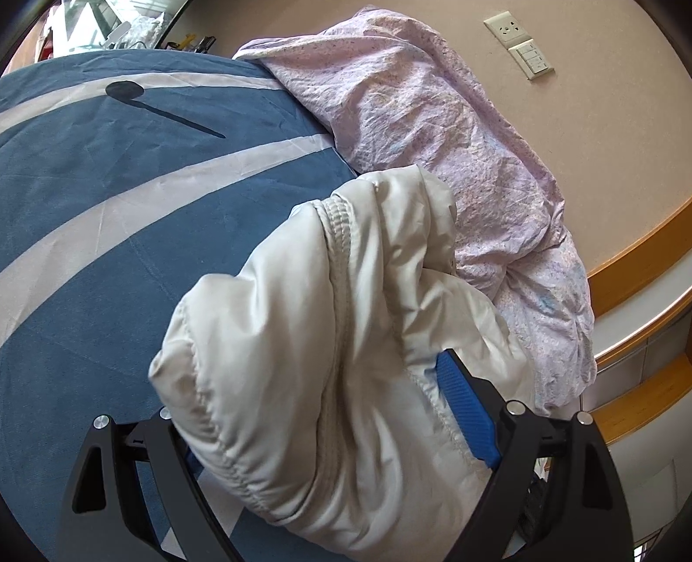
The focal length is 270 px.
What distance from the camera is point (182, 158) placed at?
15.2 centimetres

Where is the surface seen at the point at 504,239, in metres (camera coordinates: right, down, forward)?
(0.287, -0.076, 0.426)

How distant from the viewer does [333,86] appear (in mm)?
331

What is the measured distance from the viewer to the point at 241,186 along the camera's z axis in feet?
0.623

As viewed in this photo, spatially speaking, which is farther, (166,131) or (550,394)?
(550,394)

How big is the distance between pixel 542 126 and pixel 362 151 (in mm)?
443

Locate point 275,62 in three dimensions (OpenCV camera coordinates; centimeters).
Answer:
(-11.1, -34.8, 31.5)

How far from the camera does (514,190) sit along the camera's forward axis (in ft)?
1.331

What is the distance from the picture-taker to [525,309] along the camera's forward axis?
1.674ft

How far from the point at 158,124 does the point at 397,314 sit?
21.6cm

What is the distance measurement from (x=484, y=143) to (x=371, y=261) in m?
0.413

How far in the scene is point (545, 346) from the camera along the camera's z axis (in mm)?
491

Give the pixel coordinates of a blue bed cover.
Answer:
(83, 217)

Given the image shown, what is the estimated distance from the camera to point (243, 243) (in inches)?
6.66

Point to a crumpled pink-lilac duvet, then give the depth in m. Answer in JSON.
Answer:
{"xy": [433, 142], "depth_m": 0.364}

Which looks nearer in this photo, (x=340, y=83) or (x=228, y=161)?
(x=228, y=161)

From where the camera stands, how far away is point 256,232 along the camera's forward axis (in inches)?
7.20

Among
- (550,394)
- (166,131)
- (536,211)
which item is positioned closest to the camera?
(166,131)
